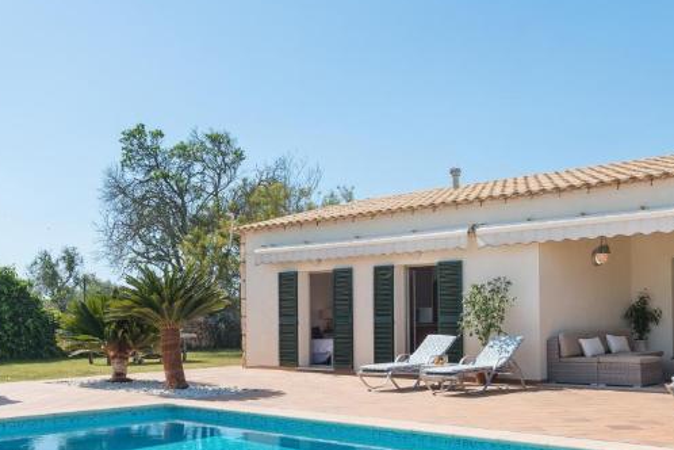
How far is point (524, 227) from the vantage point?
20850 mm

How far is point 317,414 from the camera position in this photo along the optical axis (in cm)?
1547

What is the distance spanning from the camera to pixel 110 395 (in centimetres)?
1916

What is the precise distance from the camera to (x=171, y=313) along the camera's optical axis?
2072 centimetres

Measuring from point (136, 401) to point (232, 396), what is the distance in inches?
86.2

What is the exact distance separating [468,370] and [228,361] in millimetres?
15106

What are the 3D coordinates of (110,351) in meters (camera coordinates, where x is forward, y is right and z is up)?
(22.70, -5.99, -3.36)

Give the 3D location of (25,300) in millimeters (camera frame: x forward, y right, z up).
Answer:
(32857, -11874, -2885)

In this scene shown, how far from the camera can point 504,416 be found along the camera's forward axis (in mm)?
14557

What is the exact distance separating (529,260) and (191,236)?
25.6 meters

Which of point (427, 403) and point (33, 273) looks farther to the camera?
point (33, 273)

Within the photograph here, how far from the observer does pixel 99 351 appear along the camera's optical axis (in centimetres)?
2327

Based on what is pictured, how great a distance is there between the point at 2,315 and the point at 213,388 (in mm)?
14785

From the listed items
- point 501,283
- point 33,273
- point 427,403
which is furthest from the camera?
point 33,273

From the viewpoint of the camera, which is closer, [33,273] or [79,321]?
[79,321]

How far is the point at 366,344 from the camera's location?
24601 millimetres

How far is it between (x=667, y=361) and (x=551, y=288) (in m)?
3.42

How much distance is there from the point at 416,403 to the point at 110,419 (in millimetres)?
6007

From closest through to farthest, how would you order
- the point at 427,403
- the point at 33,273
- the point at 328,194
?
1. the point at 427,403
2. the point at 328,194
3. the point at 33,273

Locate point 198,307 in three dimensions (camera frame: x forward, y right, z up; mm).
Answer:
(20943, -3361, -2001)

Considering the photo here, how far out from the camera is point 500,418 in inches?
566

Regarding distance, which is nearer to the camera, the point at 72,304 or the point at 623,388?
the point at 623,388

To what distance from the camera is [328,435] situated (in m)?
14.3
